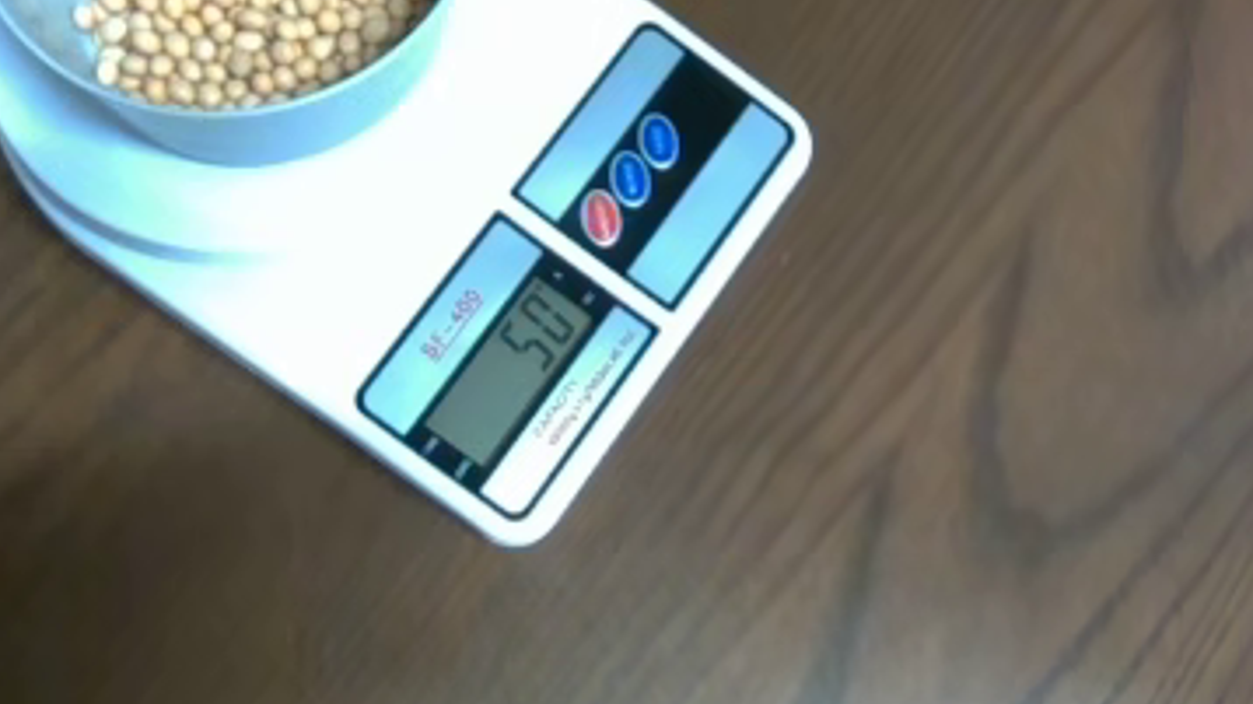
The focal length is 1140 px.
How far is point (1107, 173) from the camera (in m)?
0.343
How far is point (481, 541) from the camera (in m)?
0.313
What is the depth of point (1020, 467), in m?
0.323
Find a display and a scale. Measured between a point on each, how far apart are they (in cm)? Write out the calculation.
Display: pixel (537, 334), depth ≈ 30.7 cm
Scale: pixel (460, 271), depth ≈ 30.7 cm
Gap across the image ≈ 2.7 cm
Depth gap = 30.7 − 30.7 = 0.0 cm
Distance = √(gap across the image² + depth gap²) = √(2.7² + 0.0²) = 2.7 cm
